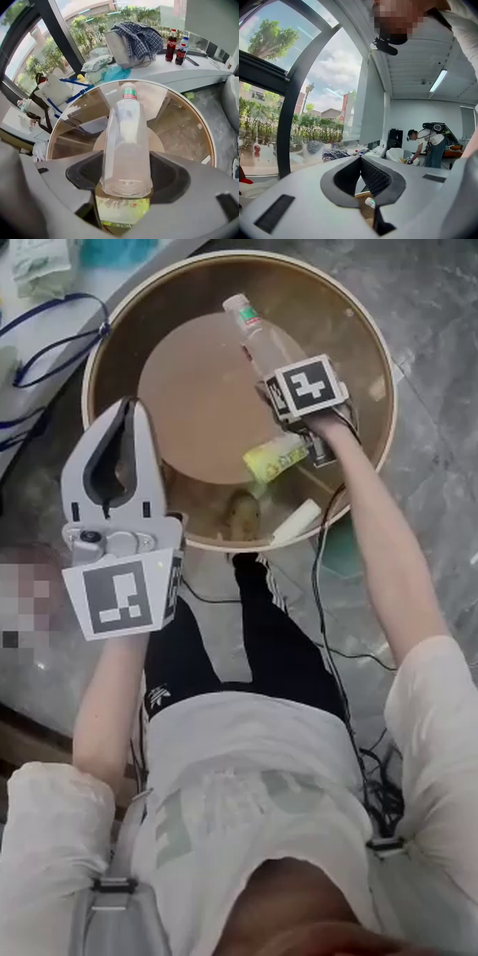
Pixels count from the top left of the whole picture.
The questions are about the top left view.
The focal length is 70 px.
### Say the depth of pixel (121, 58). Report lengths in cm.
~33.1 centimetres

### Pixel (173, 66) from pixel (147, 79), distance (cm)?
~24.8 centimetres

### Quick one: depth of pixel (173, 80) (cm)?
~38.6 centimetres

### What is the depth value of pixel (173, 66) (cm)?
~32.2 centimetres

